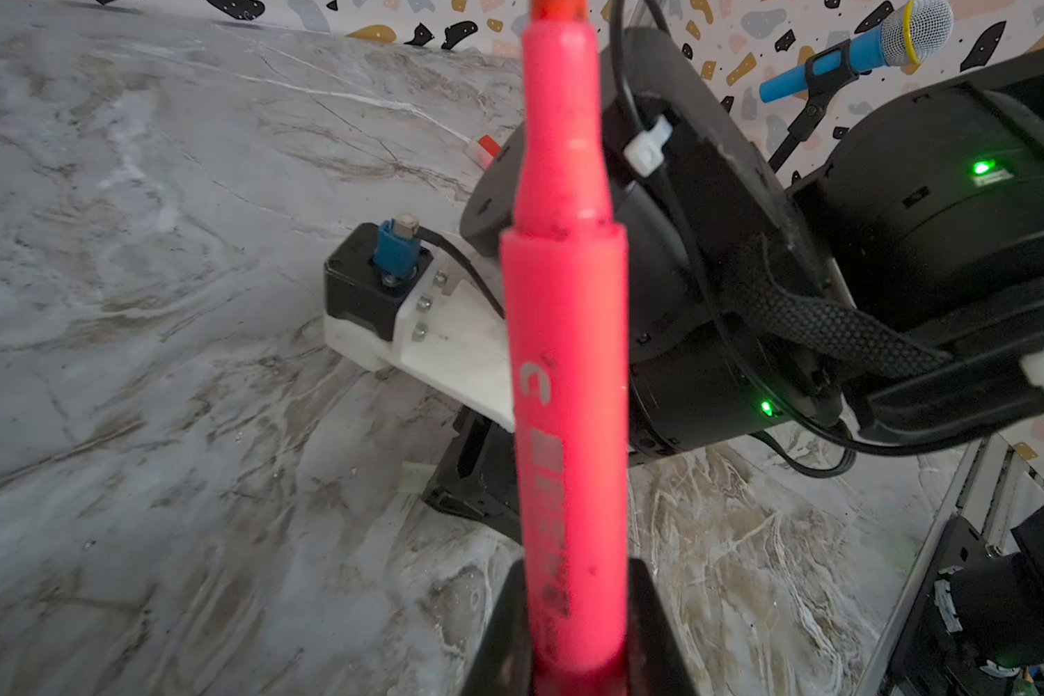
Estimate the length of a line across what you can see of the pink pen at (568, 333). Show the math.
Physical size ≈ 1.4 cm
Opposite edges: (508, 335), (626, 333)
Size in pixels = sqrt((626 - 508)^2 + (335 - 333)^2) = 118 px
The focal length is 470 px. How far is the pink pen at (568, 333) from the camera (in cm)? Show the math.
Depth = focal length * physical size / size in pixels = 470 * 1.4 / 118 = 5.6 cm
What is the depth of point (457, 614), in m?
0.238
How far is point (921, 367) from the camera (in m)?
0.112
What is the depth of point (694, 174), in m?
0.110
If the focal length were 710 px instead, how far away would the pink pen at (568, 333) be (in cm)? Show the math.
Depth = focal length * physical size / size in pixels = 710 * 1.4 / 118 = 8.4 cm
